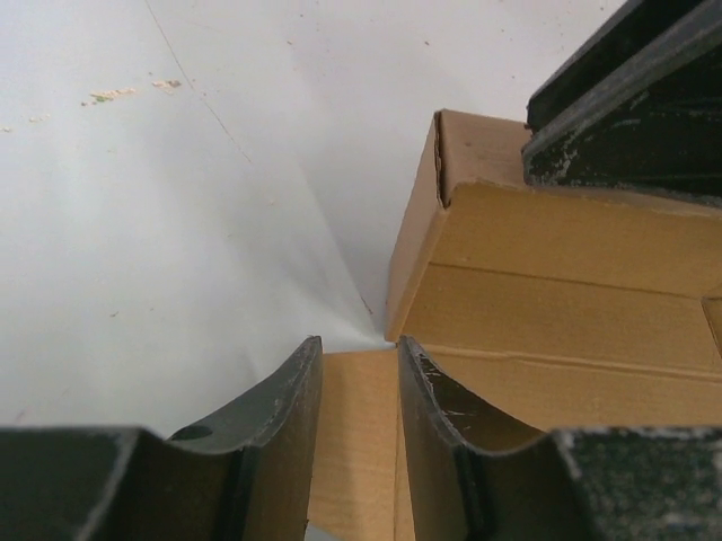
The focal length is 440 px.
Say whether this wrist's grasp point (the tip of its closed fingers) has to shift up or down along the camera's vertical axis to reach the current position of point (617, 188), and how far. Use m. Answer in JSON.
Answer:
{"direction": "up", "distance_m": 0.041}

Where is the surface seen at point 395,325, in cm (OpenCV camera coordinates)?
(1.4, 2.3, 19.8)

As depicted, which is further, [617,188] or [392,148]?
[392,148]

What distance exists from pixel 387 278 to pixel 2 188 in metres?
0.20

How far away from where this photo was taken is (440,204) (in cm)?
14.2

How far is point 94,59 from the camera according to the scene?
0.925 ft

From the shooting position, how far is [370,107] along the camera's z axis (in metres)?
0.30

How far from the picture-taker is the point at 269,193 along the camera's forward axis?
247 mm

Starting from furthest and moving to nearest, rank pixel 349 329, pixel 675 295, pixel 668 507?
pixel 675 295 > pixel 349 329 > pixel 668 507

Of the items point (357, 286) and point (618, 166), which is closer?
point (618, 166)

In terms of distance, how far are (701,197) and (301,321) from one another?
6.24 inches

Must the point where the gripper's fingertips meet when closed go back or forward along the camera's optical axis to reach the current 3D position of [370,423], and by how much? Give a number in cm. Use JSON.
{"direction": "forward", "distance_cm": 4.2}

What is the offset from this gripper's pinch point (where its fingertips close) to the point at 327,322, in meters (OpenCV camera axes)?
(-0.016, 0.006, 0.063)

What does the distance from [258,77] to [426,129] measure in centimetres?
11.8

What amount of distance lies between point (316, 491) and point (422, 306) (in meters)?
0.10

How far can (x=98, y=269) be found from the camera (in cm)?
21.0

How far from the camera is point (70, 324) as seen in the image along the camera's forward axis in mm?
195

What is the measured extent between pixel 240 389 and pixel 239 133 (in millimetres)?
157

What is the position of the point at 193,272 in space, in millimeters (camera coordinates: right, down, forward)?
(-84, -1, 216)

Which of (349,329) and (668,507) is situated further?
(349,329)

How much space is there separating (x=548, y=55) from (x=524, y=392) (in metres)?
0.29

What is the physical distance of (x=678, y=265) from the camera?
22.4 cm

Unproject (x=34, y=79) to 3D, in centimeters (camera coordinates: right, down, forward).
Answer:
(-20.1, -11.8, 26.6)

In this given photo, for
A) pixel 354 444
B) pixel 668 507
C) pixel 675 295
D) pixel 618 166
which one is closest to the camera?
pixel 668 507

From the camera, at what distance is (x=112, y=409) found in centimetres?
18.0

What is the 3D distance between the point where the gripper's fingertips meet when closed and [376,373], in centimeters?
6.0

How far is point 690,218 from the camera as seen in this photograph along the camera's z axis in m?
0.19
